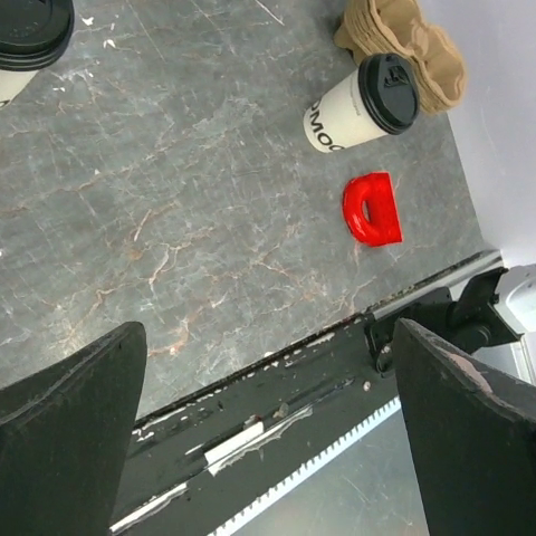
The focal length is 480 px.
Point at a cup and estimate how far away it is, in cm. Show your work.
Position in the image: (369, 108)
Edges: (304, 116), (414, 86)
Apparent span = sqrt((414 - 304)^2 + (116 - 86)^2) = 114 px
Actual span ≈ 12.9 cm
Depth = focal length * actual span / apparent span = 480 * 12.9 / 114 = 54.3 cm
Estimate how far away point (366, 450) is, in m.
0.572
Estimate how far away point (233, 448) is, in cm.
45.9
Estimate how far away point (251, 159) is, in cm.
53.0
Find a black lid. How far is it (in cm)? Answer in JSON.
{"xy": [10, 34], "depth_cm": 27.4}
